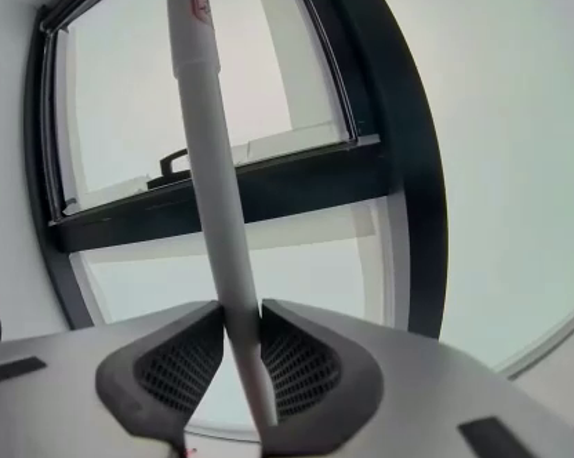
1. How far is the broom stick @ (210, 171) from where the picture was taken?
about 8.9 centimetres
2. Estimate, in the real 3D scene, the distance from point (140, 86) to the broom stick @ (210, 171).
about 53.8 centimetres
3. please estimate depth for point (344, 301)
about 46.9 centimetres
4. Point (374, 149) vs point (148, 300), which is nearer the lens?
point (374, 149)
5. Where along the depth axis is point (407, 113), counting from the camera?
about 27.3 centimetres
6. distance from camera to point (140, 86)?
about 36.5 centimetres
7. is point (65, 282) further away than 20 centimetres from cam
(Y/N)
Y
